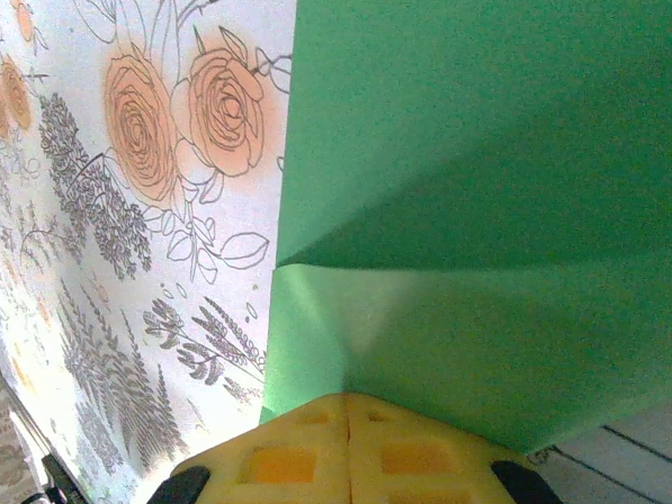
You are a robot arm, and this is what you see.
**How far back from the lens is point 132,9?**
10.4 cm.

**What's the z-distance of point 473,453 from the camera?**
6.5 cm.

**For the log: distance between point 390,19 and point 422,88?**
1.1 cm.

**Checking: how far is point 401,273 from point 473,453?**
2.9 cm.

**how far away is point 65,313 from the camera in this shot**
23.8 cm.

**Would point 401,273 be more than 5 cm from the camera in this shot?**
Yes.

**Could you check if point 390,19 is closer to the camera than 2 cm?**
No.

